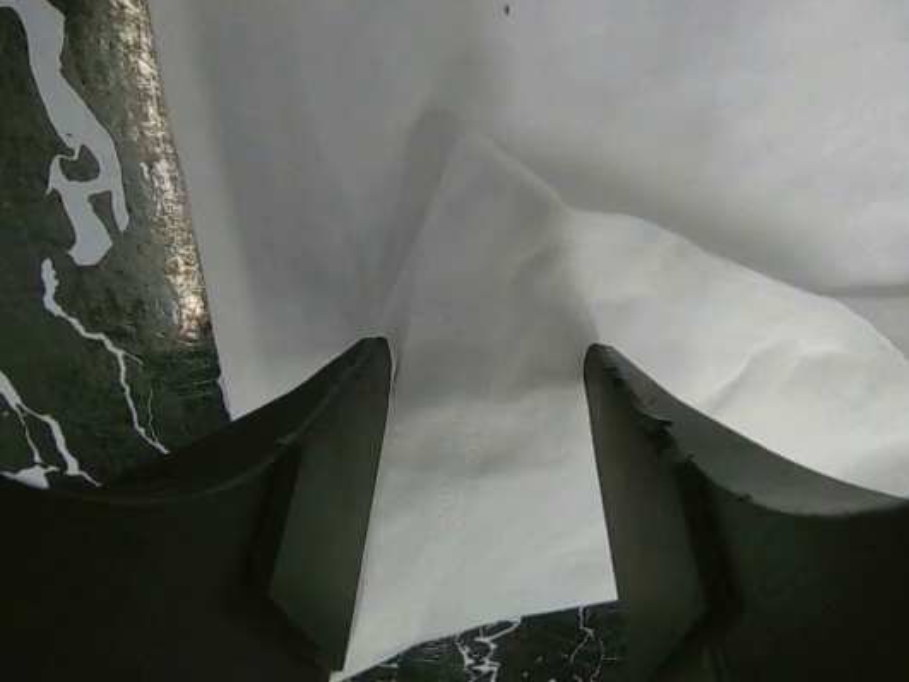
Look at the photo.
Operator: Is my end effector aligned on the white cloth near column 510, row 112 inside 20 millimeters?
Robot: No.
Operator: Estimate the distance from the camera to the white cloth near column 510, row 112. Give it in millimetres. Reply in plain English.
Robot: The camera sees the white cloth near column 510, row 112 at a depth of 144 millimeters.
